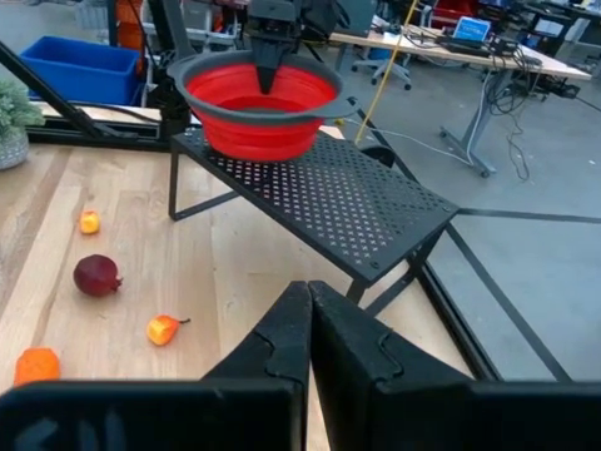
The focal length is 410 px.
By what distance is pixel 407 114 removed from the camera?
382.1cm

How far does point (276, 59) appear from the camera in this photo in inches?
20.91

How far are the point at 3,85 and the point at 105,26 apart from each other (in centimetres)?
245.5

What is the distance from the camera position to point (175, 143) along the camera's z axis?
52.0 cm

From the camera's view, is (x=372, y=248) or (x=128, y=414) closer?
(x=128, y=414)

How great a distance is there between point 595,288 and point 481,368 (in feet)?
7.339

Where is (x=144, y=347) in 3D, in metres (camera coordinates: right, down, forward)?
(-0.170, 0.133, 0.424)

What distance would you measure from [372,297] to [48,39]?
2567 mm

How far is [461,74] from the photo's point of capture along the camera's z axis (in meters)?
5.329

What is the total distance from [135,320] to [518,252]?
2413mm

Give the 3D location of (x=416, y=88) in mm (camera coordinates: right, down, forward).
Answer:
(1250, -1497, 4532)

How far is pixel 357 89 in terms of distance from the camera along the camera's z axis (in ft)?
12.646

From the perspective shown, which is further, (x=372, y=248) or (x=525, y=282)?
(x=525, y=282)

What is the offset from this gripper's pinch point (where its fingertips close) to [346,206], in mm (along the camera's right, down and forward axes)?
(51, -42, 370)

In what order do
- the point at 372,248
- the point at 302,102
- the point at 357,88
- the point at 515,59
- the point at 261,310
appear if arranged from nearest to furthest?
the point at 372,248, the point at 261,310, the point at 302,102, the point at 515,59, the point at 357,88

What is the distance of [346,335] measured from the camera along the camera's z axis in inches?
2.89

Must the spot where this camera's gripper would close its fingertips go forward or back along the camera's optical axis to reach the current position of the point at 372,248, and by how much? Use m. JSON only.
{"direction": "forward", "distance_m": 0.316}

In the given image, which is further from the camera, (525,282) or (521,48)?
(521,48)

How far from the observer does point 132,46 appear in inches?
101.80

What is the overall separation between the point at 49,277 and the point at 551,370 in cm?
190.7

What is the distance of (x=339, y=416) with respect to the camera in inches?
2.94

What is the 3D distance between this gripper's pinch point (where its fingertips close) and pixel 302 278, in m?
0.461

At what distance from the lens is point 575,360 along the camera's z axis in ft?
5.939

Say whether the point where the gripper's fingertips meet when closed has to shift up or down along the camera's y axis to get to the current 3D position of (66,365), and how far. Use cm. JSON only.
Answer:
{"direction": "down", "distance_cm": 12.3}

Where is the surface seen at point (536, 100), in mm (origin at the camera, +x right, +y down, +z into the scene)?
(2832, -1505, 5115)

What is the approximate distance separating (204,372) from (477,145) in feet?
11.823

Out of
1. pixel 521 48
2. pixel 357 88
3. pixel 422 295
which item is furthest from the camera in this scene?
pixel 357 88
